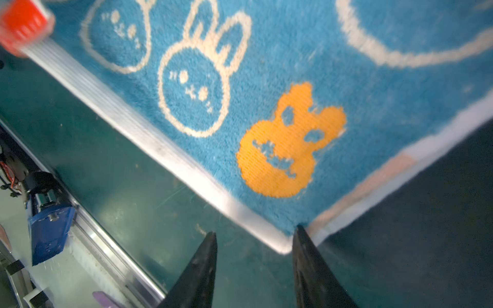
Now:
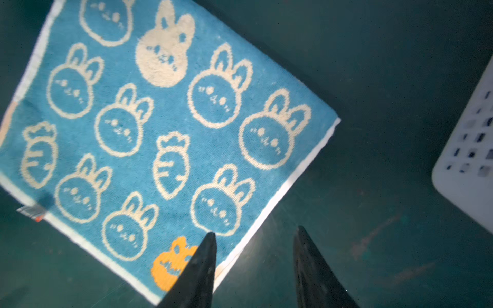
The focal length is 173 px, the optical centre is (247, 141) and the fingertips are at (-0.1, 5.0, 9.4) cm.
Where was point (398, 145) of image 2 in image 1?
out of view
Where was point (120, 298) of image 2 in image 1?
[193, 199]
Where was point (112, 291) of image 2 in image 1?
[183, 187]
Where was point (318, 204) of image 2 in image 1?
out of view
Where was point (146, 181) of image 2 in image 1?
out of view
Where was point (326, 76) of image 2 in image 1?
out of view
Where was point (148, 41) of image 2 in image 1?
out of view
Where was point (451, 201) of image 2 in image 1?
out of view
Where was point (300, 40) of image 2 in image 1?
out of view
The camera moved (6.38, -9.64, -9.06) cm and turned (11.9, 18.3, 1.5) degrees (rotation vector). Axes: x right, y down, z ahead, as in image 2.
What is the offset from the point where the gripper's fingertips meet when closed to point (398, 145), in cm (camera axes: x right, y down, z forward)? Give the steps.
In image 1: out of view, so can't triangulate
Depth ≈ 14.8 cm
Right of the camera = (x − centre x) × depth / focal length = (398 − 247) × 14.8 / 173 = 12.9 cm
Down from the camera = (y − centre y) × depth / focal length = (145 − 141) × 14.8 / 173 = 0.3 cm
From the fingertips = (right, down, depth) − fingertips = (12.9, 0.3, 14.8) − (-0.1, 5.0, 9.4) = (13.0, -4.7, 5.4) cm
Would closing now pinch that exact spot? no
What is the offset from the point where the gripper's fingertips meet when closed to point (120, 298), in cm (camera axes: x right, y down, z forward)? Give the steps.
In image 1: (193, 199)
Lens distortion: small, but non-square pixels can throw off triangulation
Depth ≈ 18.9 cm
Right of the camera ≈ -13.9 cm
Down from the camera ≈ 16.1 cm
From the fingertips = (right, down, depth) − fingertips = (-13.9, 16.1, 18.9) − (-0.1, 5.0, 9.4) = (-13.8, 11.1, 9.5) cm
Would closing now pinch that exact spot? no
